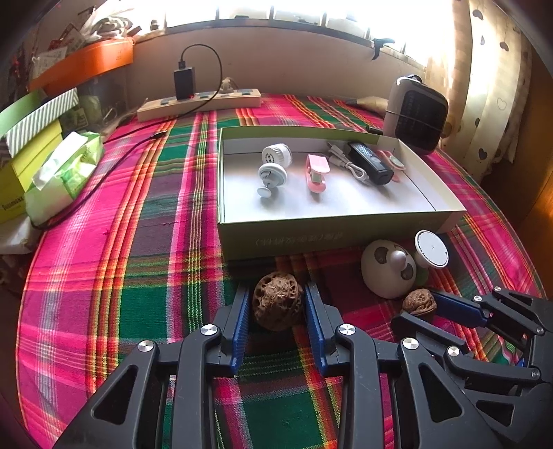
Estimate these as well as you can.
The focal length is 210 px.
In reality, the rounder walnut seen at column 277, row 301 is 0.027 meters wide.
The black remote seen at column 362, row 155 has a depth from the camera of 0.217 meters.
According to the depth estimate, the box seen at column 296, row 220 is 0.120 meters from the camera.
